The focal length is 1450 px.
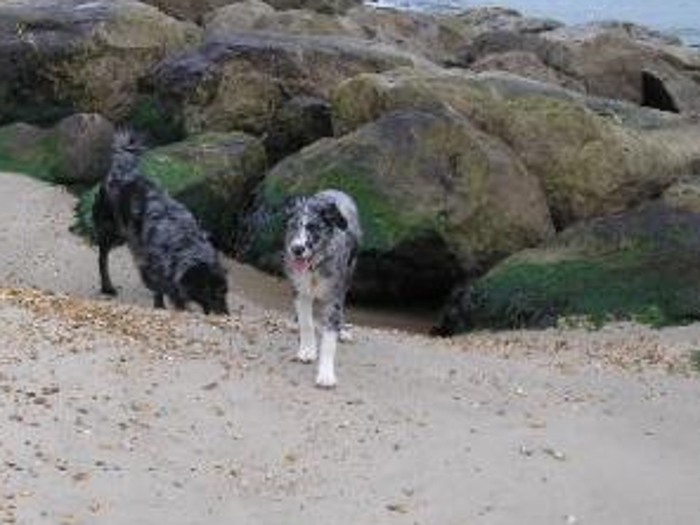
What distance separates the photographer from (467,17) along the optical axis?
25993 millimetres

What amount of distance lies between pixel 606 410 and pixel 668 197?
10.4ft

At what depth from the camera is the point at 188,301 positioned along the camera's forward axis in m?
9.00

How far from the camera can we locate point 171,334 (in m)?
7.87

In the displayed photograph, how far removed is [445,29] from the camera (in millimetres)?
20362

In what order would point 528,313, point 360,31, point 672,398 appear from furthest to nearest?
point 360,31 → point 528,313 → point 672,398

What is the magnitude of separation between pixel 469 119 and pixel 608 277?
2.38m

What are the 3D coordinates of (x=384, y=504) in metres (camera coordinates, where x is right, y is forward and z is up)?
(0.15, 6.25, -1.04)

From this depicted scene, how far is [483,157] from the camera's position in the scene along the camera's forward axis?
407 inches

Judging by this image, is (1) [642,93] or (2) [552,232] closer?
(2) [552,232]

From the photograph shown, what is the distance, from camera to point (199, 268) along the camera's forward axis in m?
8.96

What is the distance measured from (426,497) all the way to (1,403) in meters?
1.95

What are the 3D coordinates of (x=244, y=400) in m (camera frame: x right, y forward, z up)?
(-0.52, 7.17, -0.69)

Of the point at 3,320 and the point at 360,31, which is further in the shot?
the point at 360,31

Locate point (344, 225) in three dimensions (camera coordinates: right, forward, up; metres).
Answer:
(-0.04, 8.32, 0.21)

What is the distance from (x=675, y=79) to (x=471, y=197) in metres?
8.22

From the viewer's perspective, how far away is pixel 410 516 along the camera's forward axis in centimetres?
615

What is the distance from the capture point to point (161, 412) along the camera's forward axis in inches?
267

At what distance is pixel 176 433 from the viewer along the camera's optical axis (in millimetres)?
6611

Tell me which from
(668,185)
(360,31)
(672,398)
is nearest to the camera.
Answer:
(672,398)

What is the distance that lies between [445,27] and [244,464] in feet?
48.6

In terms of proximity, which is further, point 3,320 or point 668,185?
point 668,185

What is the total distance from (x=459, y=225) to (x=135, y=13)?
4.64 m
